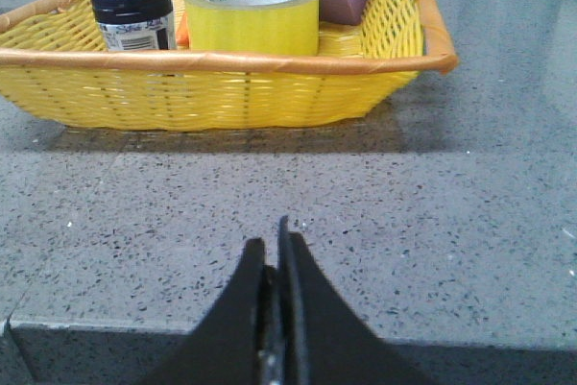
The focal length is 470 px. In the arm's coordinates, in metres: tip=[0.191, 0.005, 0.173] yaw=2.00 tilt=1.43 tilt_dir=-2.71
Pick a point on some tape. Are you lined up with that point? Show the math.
Tape: at (251, 18)
Spot straight below the gripper: below the image
Error right in the image ≈ -0.014 m
Error up in the image ≈ 0.251 m
Image right, in the arm's axes = (cos(yaw), sin(yaw)) = (cos(2.00), sin(2.00)) = (-0.416, 0.909)
Image up, in the arm's axes = (-sin(yaw), cos(yaw)) = (-0.909, -0.416)
Move = error right × image right + error up × image up = -0.014 × (-0.416, 0.909) + 0.251 × (-0.909, -0.416) = (-0.222, -0.117) m
Target = tip + move = (0.191, 0.005) + (-0.222, -0.117) = (-0.031, -0.112) m
Distance to move = √((-0.222)² + (-0.117)²) = 0.251 m
Lined up (within 0.02 m)? 0.251 ≥ 0.02, so no
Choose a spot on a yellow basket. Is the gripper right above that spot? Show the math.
Yellow basket: at (212, 82)
Spot straight below the gripper: below the image
Error right in the image ≈ -0.033 m
Error up in the image ≈ 0.154 m
Image right, in the arm's axes = (cos(yaw), sin(yaw)) = (cos(2.00), sin(2.00)) = (-0.416, 0.909)
Image up, in the arm's axes = (-sin(yaw), cos(yaw)) = (-0.909, -0.416)
Move = error right × image right + error up × image up = -0.033 × (-0.416, 0.909) + 0.154 × (-0.909, -0.416) = (-0.126, -0.094) m
Target = tip + move = (0.191, 0.005) + (-0.126, -0.094) = (0.065, -0.089) m
Distance to move = √((-0.126)² + (-0.094)²) = 0.157 m
Lined up (within 0.02 m)? 0.157 ≥ 0.02, so no
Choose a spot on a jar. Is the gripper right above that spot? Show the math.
Jar: at (133, 14)
Spot straight below the gripper: below the image
Error right in the image ≈ -0.080 m
Error up in the image ≈ 0.197 m
Image right, in the arm's axes = (cos(yaw), sin(yaw)) = (cos(2.00), sin(2.00)) = (-0.416, 0.909)
Image up, in the arm's axes = (-sin(yaw), cos(yaw)) = (-0.909, -0.416)
Move = error right × image right + error up × image up = -0.080 × (-0.416, 0.909) + 0.197 × (-0.909, -0.416) = (-0.146, -0.155) m
Target = tip + move = (0.191, 0.005) + (-0.146, -0.155) = (0.045, -0.150) m
Distance to move = √((-0.146)² + (-0.155)²) = 0.213 m
Lined up (within 0.02 m)? 0.213 ≥ 0.02, so no
